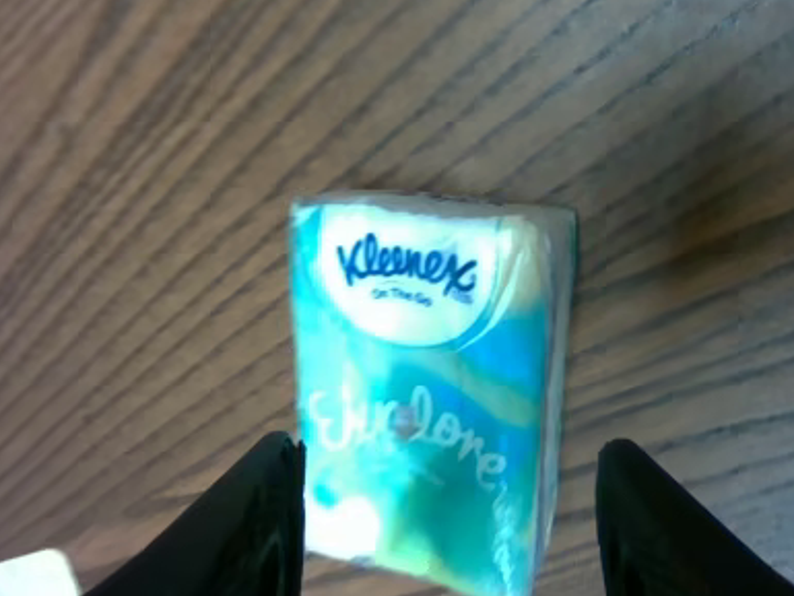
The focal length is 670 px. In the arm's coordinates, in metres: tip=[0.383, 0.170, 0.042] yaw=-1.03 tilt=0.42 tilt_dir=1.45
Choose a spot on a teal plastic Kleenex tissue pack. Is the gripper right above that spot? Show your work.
Teal plastic Kleenex tissue pack: at (429, 277)
Spot straight below the gripper: (508, 408)
Error right in the image ≈ -0.015 m
Error up in the image ≈ 0.022 m
Image right, in the arm's axes = (cos(yaw), sin(yaw)) = (cos(-1.03), sin(-1.03)) = (0.515, -0.857)
Image up, in the arm's axes = (-sin(yaw), cos(yaw)) = (0.857, 0.515)
Move = error right × image right + error up × image up = -0.015 × (0.515, -0.857) + 0.022 × (0.857, 0.515) = (0.011, 0.024) m
Target = tip + move = (0.383, 0.170) + (0.011, 0.024) = (0.394, 0.194) m
Distance to move = √(0.011² + 0.024²) = 0.026 m
Lined up (within 0.02 m)? 0.026 ≥ 0.02, so no
